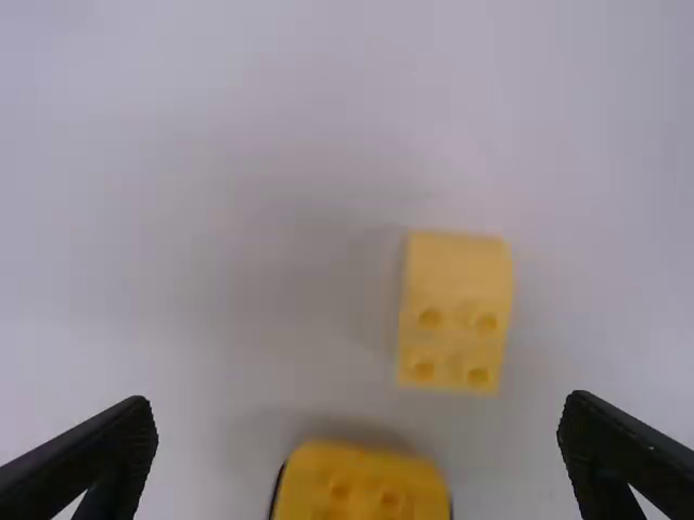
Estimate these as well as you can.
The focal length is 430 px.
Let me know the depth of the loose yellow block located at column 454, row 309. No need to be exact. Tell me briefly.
135 millimetres.

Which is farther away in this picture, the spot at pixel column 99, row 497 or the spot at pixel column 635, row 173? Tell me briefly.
Farther: the spot at pixel column 635, row 173

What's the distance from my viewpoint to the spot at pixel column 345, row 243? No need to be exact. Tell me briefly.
157 millimetres from the camera.

